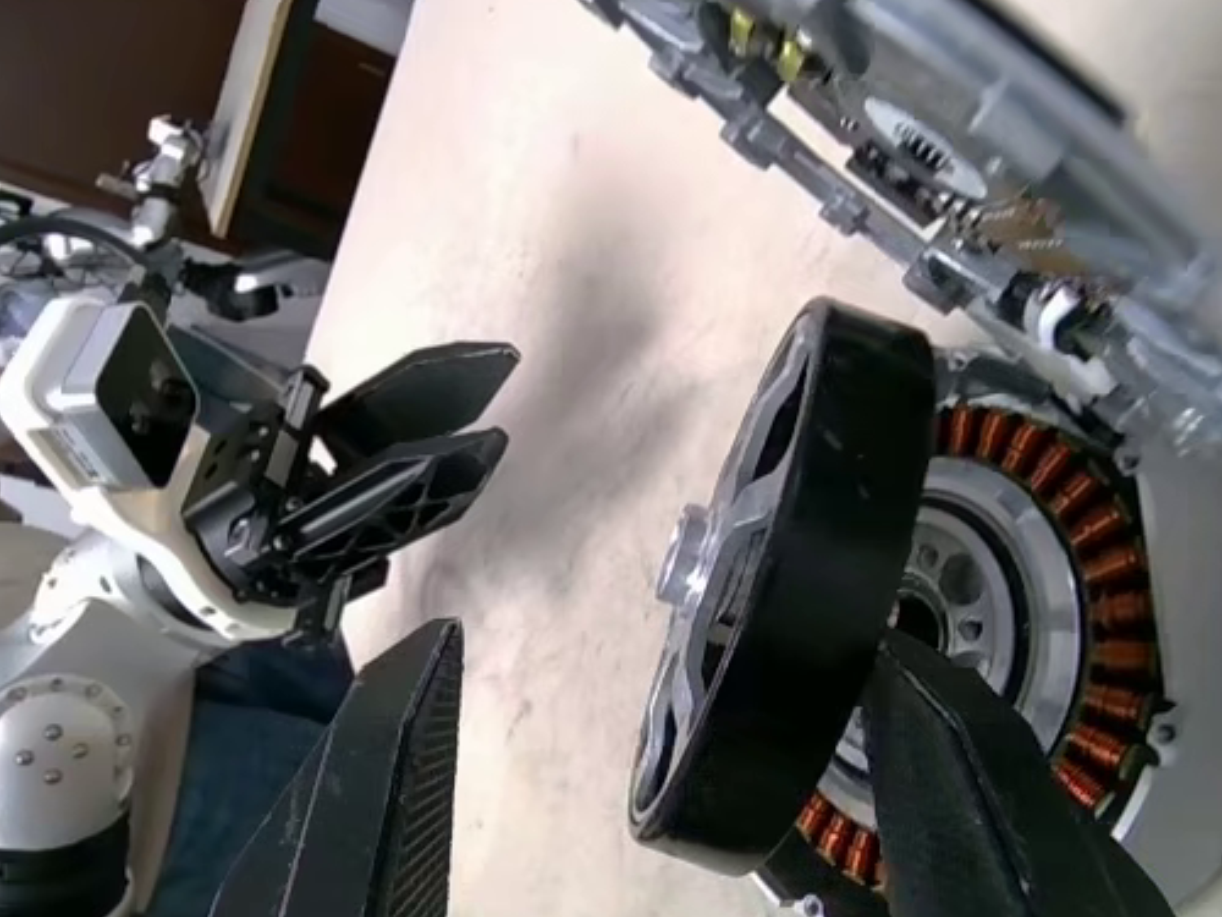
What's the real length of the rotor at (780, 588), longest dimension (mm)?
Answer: About 58 mm, I think.
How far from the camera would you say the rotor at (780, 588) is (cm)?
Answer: Around 9.2 cm.
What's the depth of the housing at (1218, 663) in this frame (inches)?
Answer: Its depth is about 4.9 in.
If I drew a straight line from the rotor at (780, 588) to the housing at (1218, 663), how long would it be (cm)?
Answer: That's roughly 7.3 cm.
